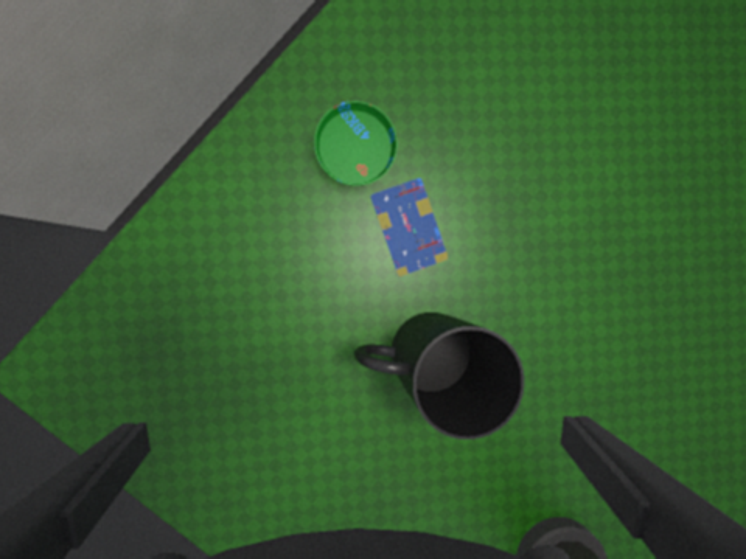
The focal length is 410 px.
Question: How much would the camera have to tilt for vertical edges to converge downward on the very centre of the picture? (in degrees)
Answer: 7 degrees

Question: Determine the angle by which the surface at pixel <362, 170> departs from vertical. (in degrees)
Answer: 90 degrees

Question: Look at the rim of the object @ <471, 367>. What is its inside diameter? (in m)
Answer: 0.08 meters

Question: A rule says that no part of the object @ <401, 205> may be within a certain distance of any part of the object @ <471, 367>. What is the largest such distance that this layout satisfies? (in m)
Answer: 0.04 meters

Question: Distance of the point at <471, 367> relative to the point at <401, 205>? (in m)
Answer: 0.17 meters

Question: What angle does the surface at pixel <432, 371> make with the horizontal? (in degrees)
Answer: 0 degrees

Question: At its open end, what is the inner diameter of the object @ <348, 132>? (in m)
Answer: 0.08 meters

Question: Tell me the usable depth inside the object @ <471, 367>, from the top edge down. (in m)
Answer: 0.11 meters

